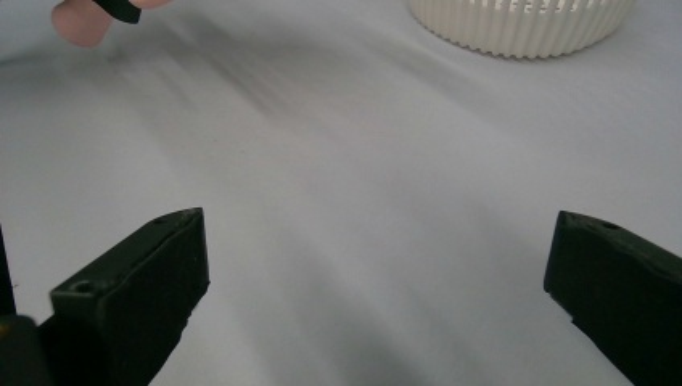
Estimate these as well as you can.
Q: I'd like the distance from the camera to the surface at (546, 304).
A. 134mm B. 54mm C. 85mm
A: A. 134mm
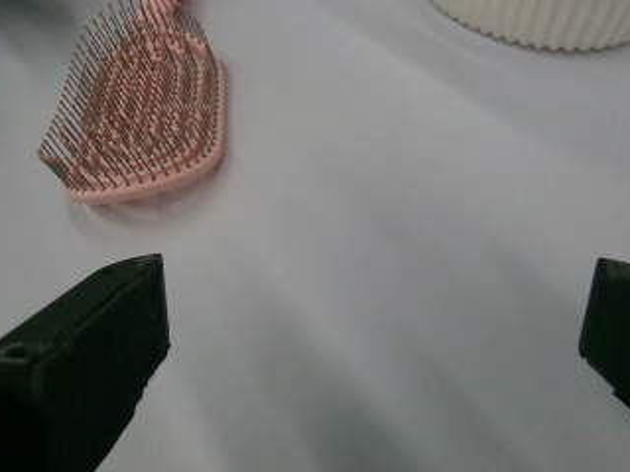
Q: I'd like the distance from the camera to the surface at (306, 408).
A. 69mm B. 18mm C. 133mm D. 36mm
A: C. 133mm
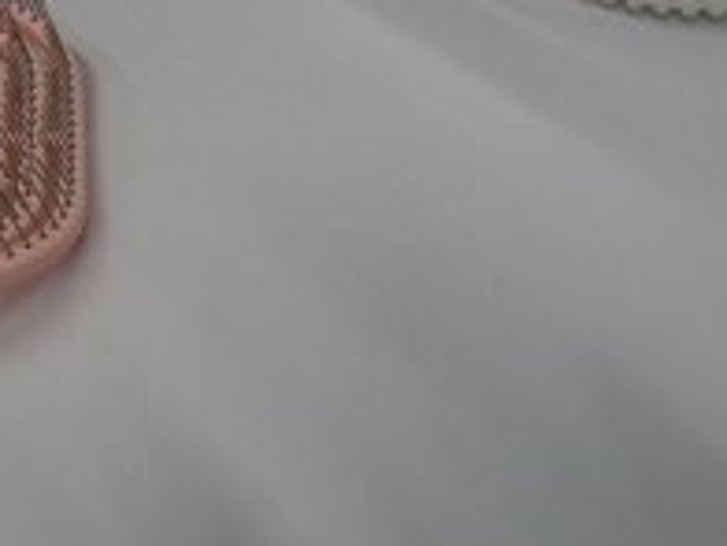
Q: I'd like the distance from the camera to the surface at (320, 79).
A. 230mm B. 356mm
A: A. 230mm
